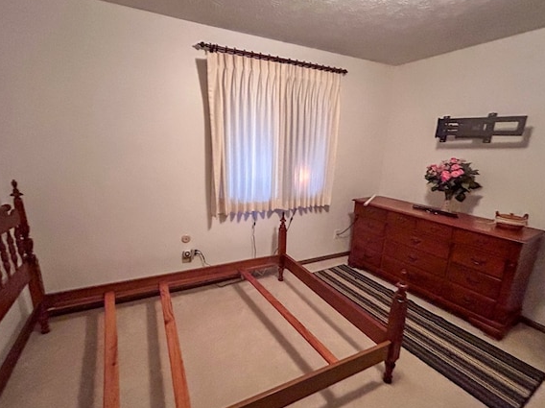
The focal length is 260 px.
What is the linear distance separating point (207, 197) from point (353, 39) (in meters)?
2.05

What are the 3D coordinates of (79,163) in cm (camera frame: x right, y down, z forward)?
(-153, -32, 210)

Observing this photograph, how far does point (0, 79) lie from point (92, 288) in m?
1.59

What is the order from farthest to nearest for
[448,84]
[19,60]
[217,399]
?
[448,84] > [19,60] > [217,399]

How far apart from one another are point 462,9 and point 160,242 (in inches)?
119

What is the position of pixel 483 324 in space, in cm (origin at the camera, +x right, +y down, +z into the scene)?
(174, 99, 216)

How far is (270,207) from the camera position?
2871 mm

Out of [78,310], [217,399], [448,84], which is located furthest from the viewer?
[448,84]

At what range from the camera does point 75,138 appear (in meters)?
2.06

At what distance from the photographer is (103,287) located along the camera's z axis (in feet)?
6.83

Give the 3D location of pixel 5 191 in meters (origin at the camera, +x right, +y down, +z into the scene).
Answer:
(-1.92, -0.09, 1.89)

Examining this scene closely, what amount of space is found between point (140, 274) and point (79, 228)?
654 millimetres

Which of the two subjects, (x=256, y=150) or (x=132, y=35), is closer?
(x=132, y=35)

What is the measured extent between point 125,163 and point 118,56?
32.4 inches

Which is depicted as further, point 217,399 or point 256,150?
point 256,150

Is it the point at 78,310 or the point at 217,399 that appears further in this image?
the point at 78,310

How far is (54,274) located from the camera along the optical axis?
7.13 ft

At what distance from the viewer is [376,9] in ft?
6.36

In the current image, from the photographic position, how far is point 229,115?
2468mm

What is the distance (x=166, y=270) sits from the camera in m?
2.57

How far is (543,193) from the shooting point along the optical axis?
220cm

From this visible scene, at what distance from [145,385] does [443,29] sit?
3438 millimetres

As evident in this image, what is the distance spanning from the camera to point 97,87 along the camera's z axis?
206 cm
